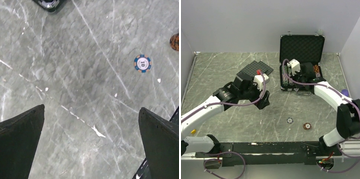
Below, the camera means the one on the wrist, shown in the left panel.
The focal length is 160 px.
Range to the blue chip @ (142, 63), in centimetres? 35.0
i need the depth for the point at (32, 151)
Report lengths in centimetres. 12.5
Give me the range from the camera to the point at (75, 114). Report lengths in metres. 0.330
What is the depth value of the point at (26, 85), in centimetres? 32.3
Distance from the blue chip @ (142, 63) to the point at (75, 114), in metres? 0.182
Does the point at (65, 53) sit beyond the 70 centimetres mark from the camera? no
